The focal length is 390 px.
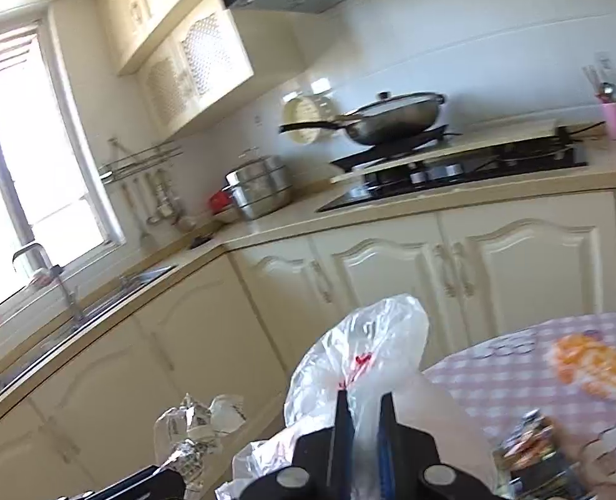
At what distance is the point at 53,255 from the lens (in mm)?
1555

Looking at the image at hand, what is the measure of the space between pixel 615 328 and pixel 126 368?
1.202 m

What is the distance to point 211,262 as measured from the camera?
1.359 meters

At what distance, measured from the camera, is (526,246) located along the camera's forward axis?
74.9cm

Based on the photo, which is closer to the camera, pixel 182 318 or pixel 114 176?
pixel 182 318

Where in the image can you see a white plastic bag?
[368, 350]

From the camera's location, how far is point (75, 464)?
0.861 m

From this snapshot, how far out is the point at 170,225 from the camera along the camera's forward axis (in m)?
1.852

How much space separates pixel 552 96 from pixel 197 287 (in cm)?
136.4

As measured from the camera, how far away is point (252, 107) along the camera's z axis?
1815mm

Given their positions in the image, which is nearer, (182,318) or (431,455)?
(431,455)

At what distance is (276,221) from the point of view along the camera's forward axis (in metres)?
1.340

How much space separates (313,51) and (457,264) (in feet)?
3.733

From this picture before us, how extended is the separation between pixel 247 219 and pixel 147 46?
3.271ft

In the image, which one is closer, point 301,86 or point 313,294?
point 313,294

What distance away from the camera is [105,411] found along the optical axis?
97.3 centimetres

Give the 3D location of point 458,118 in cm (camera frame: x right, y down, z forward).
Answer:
(52.0, -48.8, 125.5)

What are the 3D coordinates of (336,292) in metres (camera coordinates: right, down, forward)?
(0.086, 0.130, 1.171)
